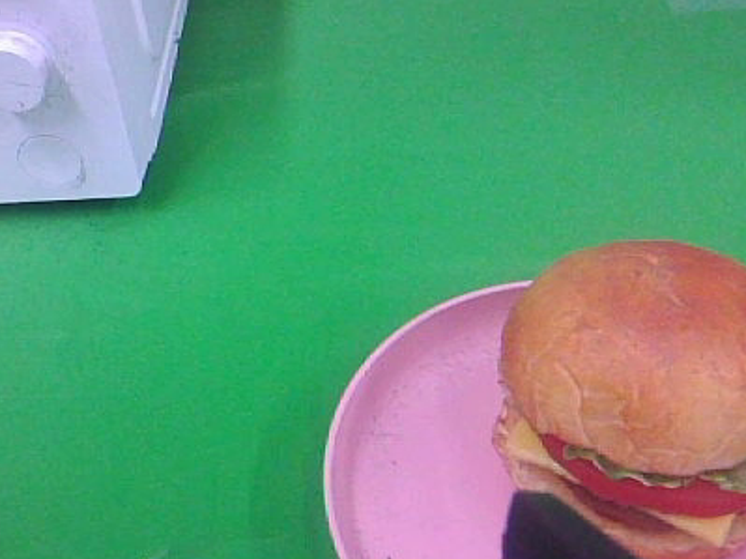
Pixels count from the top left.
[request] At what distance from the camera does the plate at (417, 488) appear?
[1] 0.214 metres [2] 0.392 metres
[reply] [2]
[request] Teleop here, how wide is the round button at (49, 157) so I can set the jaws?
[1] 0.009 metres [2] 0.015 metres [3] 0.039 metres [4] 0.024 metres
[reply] [3]
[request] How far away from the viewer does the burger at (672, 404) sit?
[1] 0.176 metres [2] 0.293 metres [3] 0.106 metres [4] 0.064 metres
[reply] [2]
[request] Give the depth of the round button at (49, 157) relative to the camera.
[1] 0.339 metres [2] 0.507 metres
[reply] [2]
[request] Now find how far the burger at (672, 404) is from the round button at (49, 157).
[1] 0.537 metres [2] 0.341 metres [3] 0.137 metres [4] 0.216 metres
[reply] [2]
